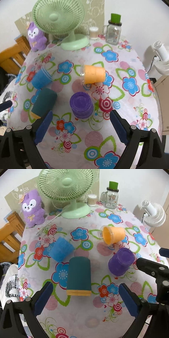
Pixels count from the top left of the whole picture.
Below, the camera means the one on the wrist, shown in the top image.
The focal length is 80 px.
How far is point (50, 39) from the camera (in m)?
0.474
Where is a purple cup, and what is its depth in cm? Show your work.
Position in the image: (81, 106)
Endpoints: (71, 109), (91, 101)
Span in the image = sqrt((91 - 71)^2 + (109 - 101)^2) = 22 px
Real span: about 5.3 cm
Depth = focal length * real span / span in the image = 80 * 5.3 / 22 = 19.3 cm
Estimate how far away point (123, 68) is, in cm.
30.5
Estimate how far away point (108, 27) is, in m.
0.306
